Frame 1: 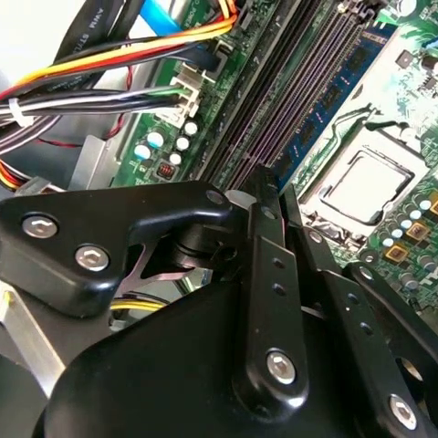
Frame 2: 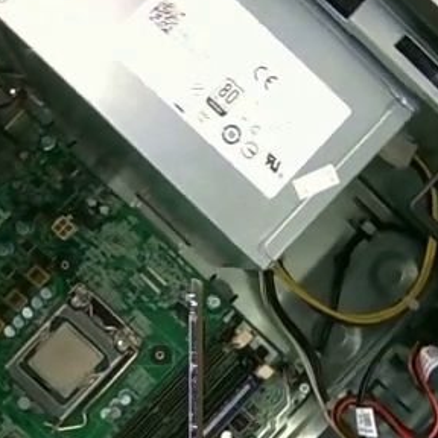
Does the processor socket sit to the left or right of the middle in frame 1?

right

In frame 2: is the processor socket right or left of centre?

left

